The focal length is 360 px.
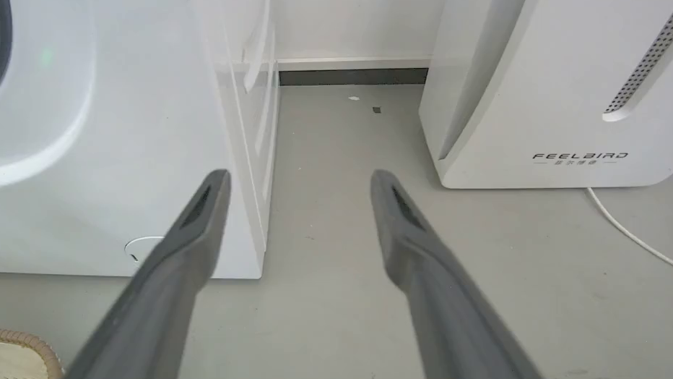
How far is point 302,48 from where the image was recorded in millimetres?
806

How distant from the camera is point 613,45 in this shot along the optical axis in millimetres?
422

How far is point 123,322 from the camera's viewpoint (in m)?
0.062

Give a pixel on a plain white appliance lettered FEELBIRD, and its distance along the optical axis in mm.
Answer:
(555, 48), 422 mm

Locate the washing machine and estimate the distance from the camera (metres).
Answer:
(86, 121), 0.268 metres

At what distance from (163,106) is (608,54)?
49.1 centimetres

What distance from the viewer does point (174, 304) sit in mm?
70

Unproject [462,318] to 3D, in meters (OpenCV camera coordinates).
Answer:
(0.024, 0.024, 0.072)

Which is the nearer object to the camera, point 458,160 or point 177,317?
point 177,317

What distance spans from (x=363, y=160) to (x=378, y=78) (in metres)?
0.272

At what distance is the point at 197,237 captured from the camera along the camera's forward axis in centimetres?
8.2

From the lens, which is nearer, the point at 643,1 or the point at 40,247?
the point at 643,1

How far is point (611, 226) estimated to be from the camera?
62.9 centimetres

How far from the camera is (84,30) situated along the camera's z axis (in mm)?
228

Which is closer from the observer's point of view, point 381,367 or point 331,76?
point 381,367

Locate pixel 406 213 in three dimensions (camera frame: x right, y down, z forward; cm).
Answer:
(1.9, 0.6, 9.8)

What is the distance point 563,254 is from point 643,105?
0.784 ft

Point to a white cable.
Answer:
(667, 261)

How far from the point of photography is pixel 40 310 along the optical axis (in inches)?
18.84

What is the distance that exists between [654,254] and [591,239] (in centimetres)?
8.9
